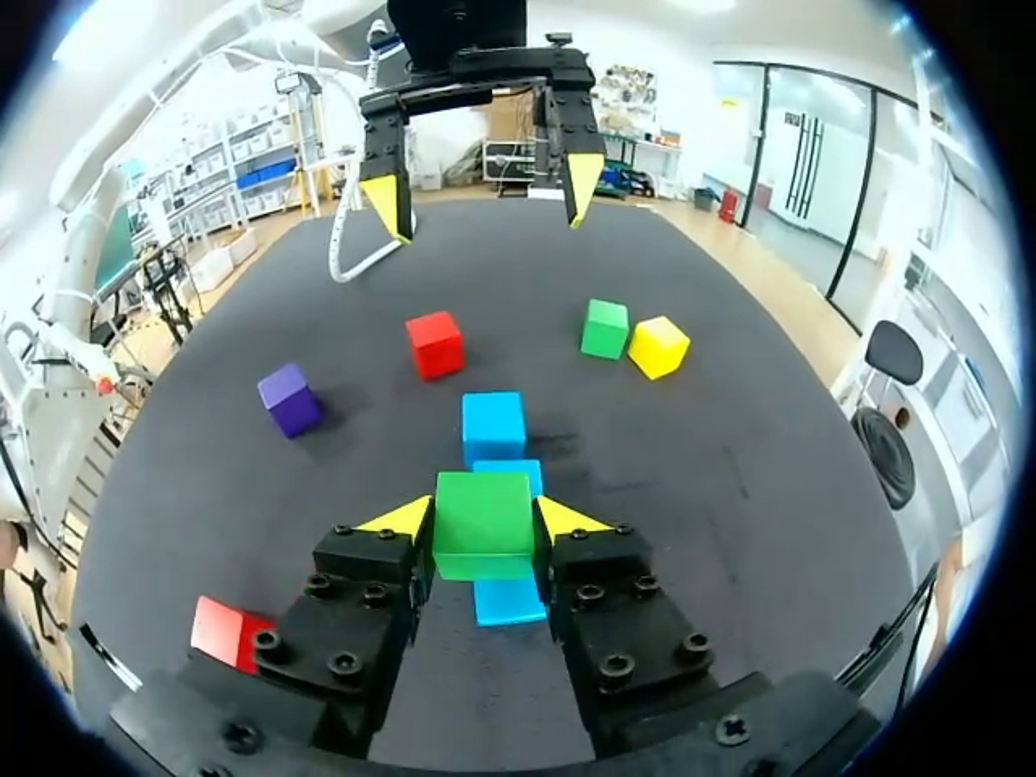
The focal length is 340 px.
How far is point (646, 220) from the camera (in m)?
0.488
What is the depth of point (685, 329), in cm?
27.3
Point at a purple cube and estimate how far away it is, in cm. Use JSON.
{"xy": [285, 392], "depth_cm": 17.7}
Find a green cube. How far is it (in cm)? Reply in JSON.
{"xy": [483, 509], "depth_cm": 9.9}
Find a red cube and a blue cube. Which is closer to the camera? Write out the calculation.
Red cube: at (437, 340), depth ≈ 21.3 cm
Blue cube: at (491, 416), depth ≈ 16.7 cm
Depths: 16.7 < 21.3
Closer to the camera: blue cube
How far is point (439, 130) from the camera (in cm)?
302.9
